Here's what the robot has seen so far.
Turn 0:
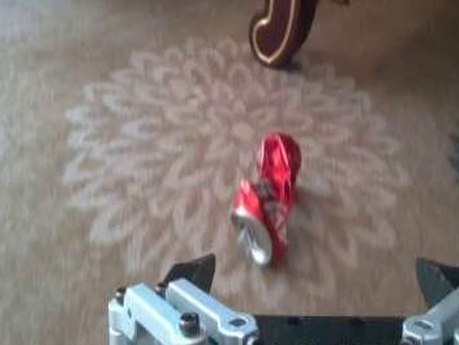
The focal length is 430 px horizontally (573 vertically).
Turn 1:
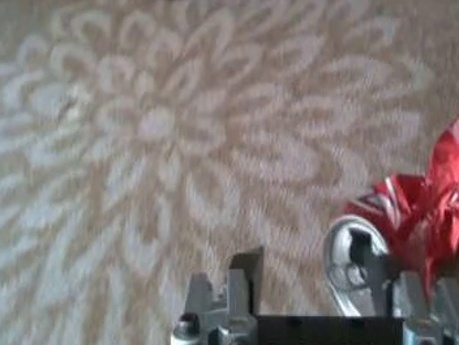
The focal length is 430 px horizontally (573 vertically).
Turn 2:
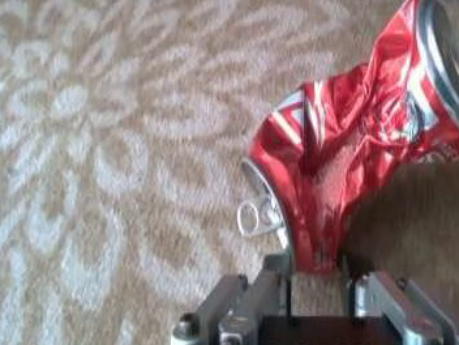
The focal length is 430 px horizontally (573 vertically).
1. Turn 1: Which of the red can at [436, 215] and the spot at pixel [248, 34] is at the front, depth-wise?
the red can at [436, 215]
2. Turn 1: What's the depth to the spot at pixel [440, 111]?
29.6 cm
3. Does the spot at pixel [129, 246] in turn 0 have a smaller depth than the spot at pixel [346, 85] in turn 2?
no
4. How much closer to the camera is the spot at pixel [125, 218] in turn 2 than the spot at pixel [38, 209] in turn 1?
6.2 cm
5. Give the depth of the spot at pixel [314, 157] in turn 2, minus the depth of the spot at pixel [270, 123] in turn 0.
-40.4 cm
